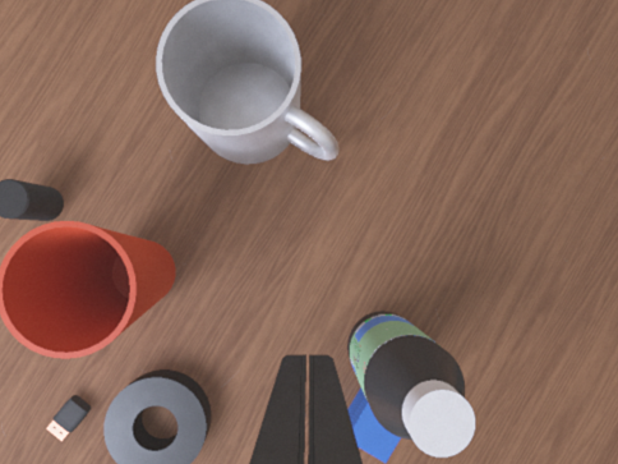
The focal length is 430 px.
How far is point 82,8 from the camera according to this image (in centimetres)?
32.7

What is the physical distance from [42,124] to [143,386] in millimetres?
208

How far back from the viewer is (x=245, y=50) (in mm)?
304

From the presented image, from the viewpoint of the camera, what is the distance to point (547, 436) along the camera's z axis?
332mm

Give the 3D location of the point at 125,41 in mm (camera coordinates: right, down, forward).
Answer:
(-139, -144, 327)

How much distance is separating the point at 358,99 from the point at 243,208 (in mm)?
122

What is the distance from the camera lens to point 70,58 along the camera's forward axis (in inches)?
12.84

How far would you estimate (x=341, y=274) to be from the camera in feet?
1.08

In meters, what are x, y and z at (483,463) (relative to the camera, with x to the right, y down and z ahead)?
(0.135, 0.178, 0.330)

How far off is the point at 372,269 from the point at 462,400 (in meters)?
0.15

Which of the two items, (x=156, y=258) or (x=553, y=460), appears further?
(x=553, y=460)

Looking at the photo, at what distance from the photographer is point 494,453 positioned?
330mm

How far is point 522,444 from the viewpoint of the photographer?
0.33m

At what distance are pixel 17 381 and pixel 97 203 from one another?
14.4 cm

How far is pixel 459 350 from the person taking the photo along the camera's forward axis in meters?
0.33

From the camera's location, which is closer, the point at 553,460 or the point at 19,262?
the point at 19,262

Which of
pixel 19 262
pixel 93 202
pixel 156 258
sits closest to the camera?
pixel 19 262

